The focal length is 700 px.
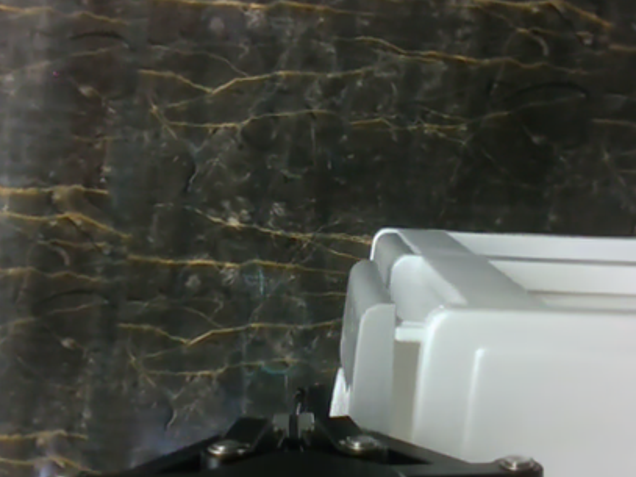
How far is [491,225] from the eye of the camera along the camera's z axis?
1.339 ft

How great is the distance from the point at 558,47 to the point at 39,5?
289 millimetres

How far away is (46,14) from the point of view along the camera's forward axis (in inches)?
15.37

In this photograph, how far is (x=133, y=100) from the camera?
0.397 m

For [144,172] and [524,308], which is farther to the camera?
[144,172]

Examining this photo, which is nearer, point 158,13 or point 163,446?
point 158,13

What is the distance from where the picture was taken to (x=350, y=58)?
0.395 m

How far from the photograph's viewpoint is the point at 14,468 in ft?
1.395

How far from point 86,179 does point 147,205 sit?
3.8cm

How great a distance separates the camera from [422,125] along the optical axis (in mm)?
400

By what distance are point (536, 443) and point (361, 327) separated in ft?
0.206

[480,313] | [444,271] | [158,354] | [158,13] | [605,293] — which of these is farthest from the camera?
[158,354]

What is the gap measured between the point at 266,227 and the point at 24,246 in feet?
0.461

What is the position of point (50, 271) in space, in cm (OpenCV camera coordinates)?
(-15.5, 1.9, 40.9)

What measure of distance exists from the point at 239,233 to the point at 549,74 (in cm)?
19.6

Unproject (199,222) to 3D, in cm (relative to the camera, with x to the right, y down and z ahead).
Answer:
(-6.9, -0.9, 40.6)

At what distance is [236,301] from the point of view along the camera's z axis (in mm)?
413

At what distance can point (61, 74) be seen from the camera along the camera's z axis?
0.395m

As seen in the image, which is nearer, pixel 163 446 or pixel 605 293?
pixel 605 293

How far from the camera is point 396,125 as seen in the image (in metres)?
0.400

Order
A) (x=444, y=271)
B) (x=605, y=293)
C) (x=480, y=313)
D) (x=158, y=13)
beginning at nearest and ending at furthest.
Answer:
1. (x=480, y=313)
2. (x=444, y=271)
3. (x=605, y=293)
4. (x=158, y=13)

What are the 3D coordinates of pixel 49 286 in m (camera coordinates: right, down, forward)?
(-0.157, 0.028, 0.410)

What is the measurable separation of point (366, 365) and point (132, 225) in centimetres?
22.4
